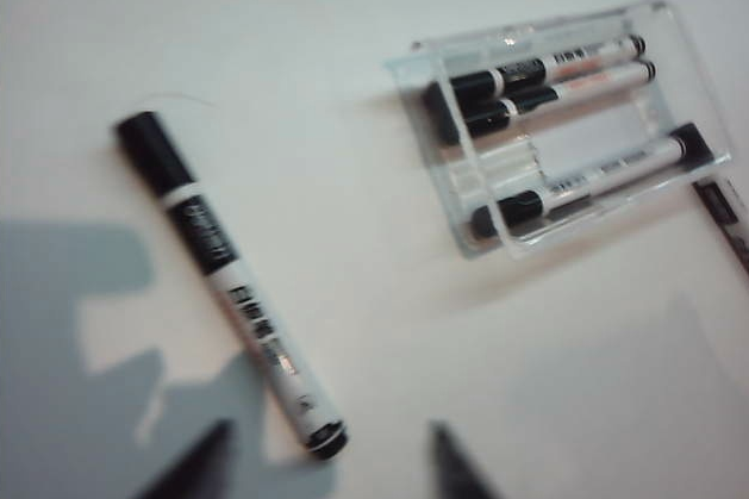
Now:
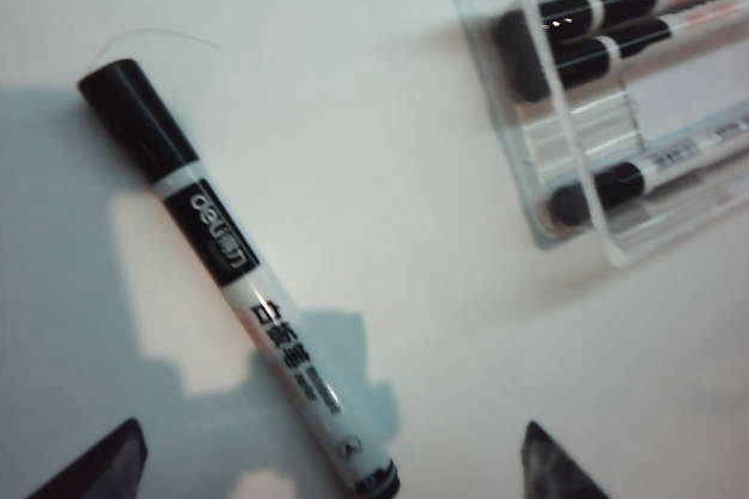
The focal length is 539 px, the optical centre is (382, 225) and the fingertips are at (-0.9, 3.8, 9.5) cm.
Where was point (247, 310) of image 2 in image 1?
[225, 293]
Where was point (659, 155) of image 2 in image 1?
[554, 185]
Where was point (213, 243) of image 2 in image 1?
[202, 241]
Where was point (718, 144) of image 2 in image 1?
[603, 177]
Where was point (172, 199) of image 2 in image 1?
[173, 209]
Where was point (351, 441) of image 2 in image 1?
[306, 398]
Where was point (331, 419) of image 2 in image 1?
[290, 380]
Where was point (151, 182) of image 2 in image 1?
[159, 196]
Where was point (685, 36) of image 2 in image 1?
[570, 99]
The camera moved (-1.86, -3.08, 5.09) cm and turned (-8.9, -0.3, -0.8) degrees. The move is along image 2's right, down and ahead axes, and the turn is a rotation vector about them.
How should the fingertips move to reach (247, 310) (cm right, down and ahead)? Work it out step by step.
Match in image 1: (225, 293)
Lens distortion: small
Without the rotation = (225, 293) rotated by (8.9, 0.3, 0.8) degrees = (229, 207)
Shift in y = 207 − 310 = -103 px
Pixels from centre = 207 − 225 = -18 px
Depth = (focal length × move down − pixels from centre × move ahead) ÷ shift = (539 × (-3.08) − (-18) × 5.09) ÷ (-103) = (-1660.12 − (-91.62)) ÷ (-103) = -1568.5 ÷ (-103) = 15.2 cm
Right of the camera = (x − centre x) × depth ÷ focal length = (247 − 382) × 15.2 ÷ 539 = -3.8 cm
Down from the camera = (y − centre y) × depth ÷ focal length = (310 − 225) × 15.2 ÷ 539 = 2.4 cm
Offset = (right, down, depth) − fingertips = (-3.8, 2.4, 15.2) − (-0.9, 3.8, 9.5) = (-2.9, -1.4, 5.7) cm
Between the fingers? no
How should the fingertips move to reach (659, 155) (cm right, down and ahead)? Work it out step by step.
Match in image 1: (554, 185)
Lens distortion: small
Without the rotation = (554, 185) rotated by (8.9, 0.3, 0.8) degrees = (562, 102)
Shift in x = 562 − 659 = -97 px
Pixels from centre = 562 − 382 = 180 px
Depth = (focal length × move right − pixels from centre × move ahead) ÷ shift = (539 × (-1.86) − 180 × 5.09) ÷ (-97) = (-1002.54 − 916.2) ÷ (-97) = -1918.74 ÷ (-97) = 19.8 cm
Right of the camera = (x − centre x) × depth ÷ focal length = (659 − 382) × 19.8 ÷ 539 = 10.2 cm
Down from the camera = (y − centre y) × depth ÷ focal length = (155 − 225) × 19.8 ÷ 539 = -2.6 cm
Offset = (right, down, depth) − fingertips = (10.2, -2.6, 19.8) − (-0.9, 3.8, 9.5) = (11.1, -6.4, 10.3) cm
Between the fingers? no
